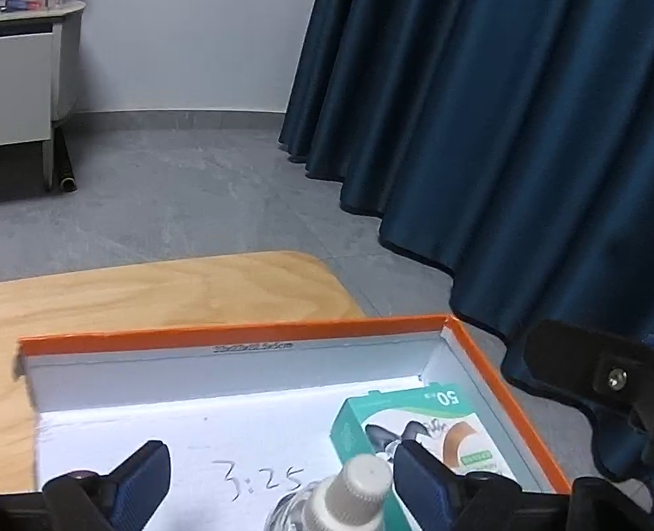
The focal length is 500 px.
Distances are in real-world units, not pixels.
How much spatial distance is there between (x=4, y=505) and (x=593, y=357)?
0.138 m

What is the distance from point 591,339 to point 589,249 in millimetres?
749

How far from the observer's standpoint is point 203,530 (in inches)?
6.94

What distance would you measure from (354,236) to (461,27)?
55.4 centimetres

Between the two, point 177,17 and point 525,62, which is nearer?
point 525,62

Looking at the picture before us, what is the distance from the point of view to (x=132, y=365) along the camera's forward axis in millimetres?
204

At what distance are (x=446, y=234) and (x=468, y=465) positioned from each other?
0.953 meters

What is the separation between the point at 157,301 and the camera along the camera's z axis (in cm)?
28.8

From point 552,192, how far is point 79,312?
0.820m

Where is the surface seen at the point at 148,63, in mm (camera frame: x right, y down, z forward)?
(-499, -606, 1302)

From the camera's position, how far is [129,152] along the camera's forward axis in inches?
50.30

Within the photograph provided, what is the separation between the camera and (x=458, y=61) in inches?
36.93

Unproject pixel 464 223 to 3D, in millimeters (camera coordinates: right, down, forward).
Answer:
(301, -98, 1064)

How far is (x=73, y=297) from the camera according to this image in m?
0.269

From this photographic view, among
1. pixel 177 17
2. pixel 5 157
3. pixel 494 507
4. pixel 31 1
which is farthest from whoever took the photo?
pixel 177 17

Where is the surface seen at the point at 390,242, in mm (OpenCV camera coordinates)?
(154, -58, 1214)

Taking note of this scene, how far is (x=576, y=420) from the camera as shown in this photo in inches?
33.92

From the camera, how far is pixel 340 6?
1209 mm

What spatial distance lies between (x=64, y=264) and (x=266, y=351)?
773mm

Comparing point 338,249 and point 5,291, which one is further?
point 338,249

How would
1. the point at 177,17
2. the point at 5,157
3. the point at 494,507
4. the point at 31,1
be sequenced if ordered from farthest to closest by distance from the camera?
the point at 177,17, the point at 5,157, the point at 31,1, the point at 494,507

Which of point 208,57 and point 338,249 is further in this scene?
point 208,57

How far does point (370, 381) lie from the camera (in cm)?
26.9
